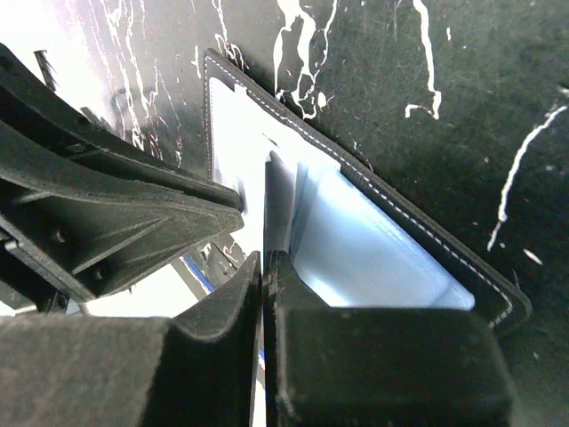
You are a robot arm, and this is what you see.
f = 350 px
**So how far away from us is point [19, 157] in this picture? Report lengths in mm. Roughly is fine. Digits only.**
118

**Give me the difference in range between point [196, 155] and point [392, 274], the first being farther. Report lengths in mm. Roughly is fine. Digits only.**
110

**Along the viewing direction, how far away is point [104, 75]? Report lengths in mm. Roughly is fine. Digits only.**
326

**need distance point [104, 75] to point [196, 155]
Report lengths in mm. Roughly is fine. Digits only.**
177

